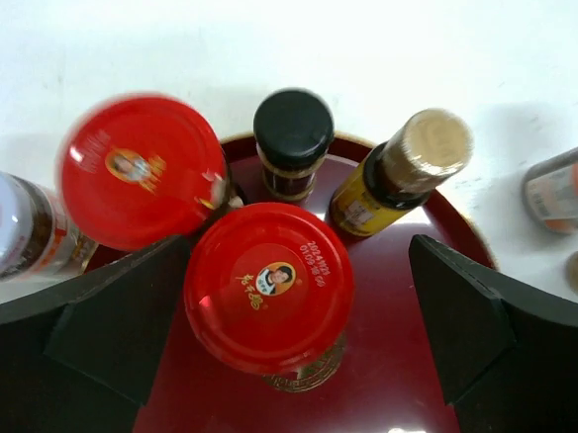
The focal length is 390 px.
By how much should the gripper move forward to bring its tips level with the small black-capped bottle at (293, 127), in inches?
2.8 inches

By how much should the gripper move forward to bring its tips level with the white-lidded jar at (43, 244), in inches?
1.3 inches

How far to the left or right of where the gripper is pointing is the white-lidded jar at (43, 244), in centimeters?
left 14.3 centimeters

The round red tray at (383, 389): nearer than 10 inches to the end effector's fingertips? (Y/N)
Y

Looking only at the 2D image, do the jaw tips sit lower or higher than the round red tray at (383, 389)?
higher

